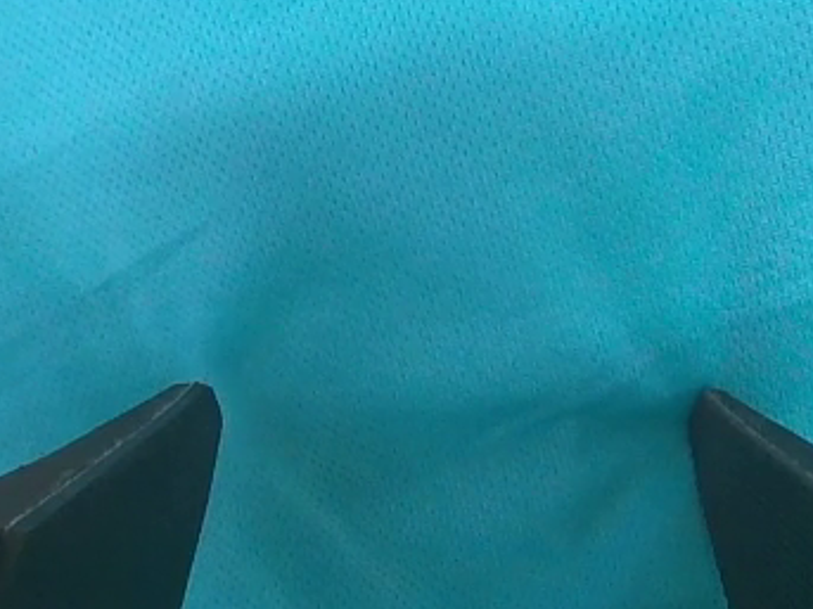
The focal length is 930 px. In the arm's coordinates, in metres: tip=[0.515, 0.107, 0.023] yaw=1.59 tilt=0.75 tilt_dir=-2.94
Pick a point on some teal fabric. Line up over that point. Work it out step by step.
Teal fabric: pixel (461, 91)
Where the gripper would land: (451, 400)
Gap right in the picture ~ 0.001 m
Gap up in the picture ~ 0.050 m
Picture right, in the arm's axes = (cos(yaw), sin(yaw)) = (cos(1.59), sin(1.59)) = (-0.019, 1.000)
Picture up, in the arm's axes = (-sin(yaw), cos(yaw)) = (-1.000, -0.019)
Move = gap right * picture right + gap up * picture up = 0.001 * (-0.019, 1.000) + 0.050 * (-1.000, -0.019) = (-0.050, 0.000) m
Target = tip + move = (0.515, 0.107) + (-0.050, 0.000) = (0.465, 0.107) m
Distance to move = sqrt((-0.050)**2 + 0.000**2) = 0.050 m
Lined up before moving (within 0.02 m)? 0.050 >= 0.02, so no
